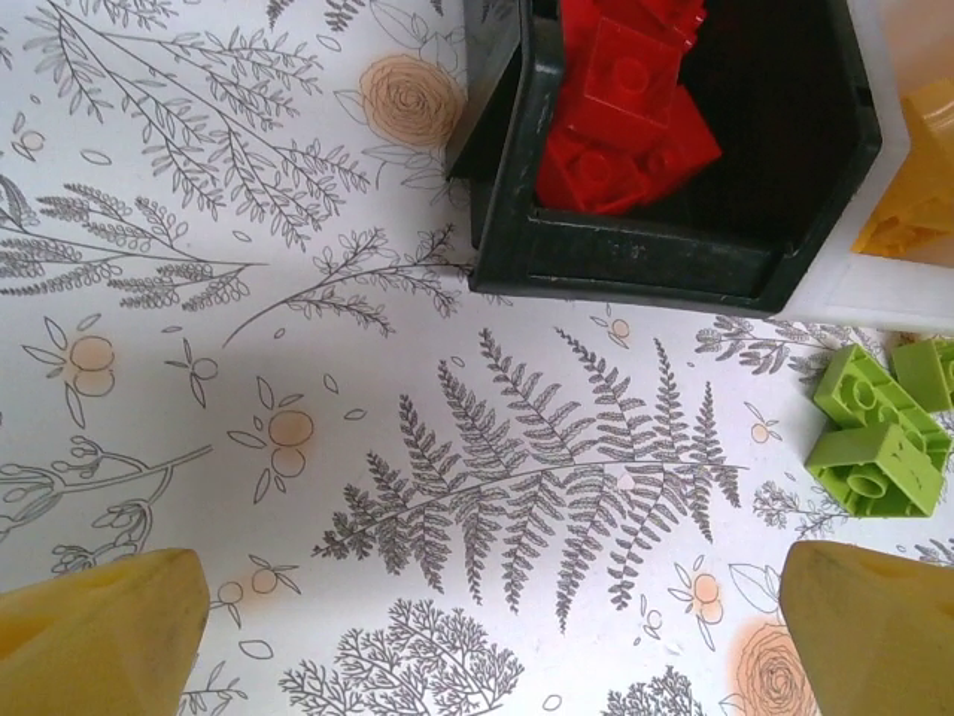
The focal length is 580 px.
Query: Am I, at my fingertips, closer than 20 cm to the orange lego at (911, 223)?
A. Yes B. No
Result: B
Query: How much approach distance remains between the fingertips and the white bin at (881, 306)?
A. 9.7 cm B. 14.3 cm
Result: B
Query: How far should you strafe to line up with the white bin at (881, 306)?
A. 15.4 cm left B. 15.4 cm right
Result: B
